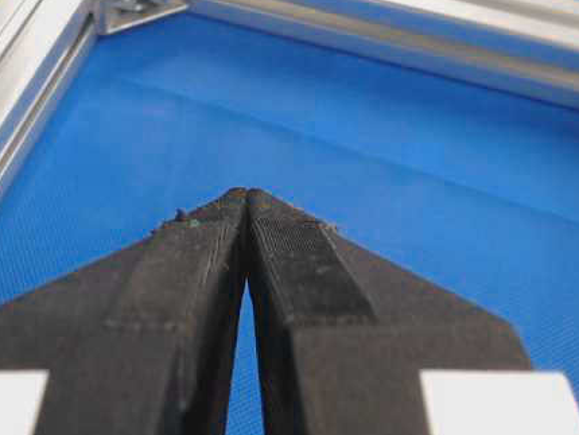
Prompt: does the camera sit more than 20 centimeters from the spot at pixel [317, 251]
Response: no

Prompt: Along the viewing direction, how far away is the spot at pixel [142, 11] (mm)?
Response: 332

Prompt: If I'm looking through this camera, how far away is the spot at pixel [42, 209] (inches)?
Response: 11

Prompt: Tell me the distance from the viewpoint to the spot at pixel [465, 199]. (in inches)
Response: 12

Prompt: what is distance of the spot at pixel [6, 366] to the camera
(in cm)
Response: 7

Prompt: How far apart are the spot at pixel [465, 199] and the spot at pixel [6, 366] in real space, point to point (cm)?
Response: 25

